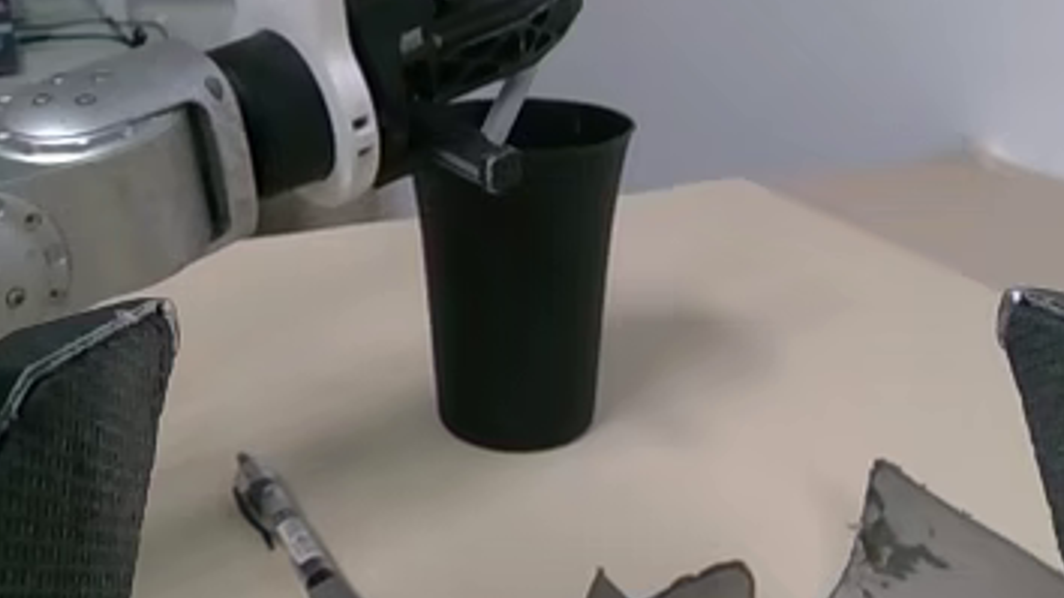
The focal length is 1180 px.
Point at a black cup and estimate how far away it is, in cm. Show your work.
Position in the image: (518, 259)
Edge pixels: (425, 261), (604, 285)
Span in pixels = sqrt((604 - 425)^2 + (285 - 261)^2) = 181 px
Real span ≈ 6.6 cm
Distance = focal length * real span / span in pixels = 1180 * 6.6 / 181 = 43.0 cm
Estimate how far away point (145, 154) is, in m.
0.294
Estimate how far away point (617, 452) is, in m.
0.441
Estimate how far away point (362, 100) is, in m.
0.331
